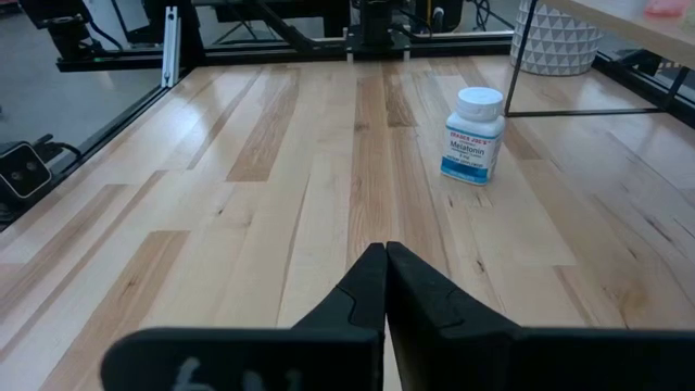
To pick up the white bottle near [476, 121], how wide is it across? 4.9cm.
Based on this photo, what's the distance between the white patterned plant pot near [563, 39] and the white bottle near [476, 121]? 35.3cm.
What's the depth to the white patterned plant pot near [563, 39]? 53.4cm.
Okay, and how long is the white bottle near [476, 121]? 8.9cm.
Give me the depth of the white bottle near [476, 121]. 31.0cm.
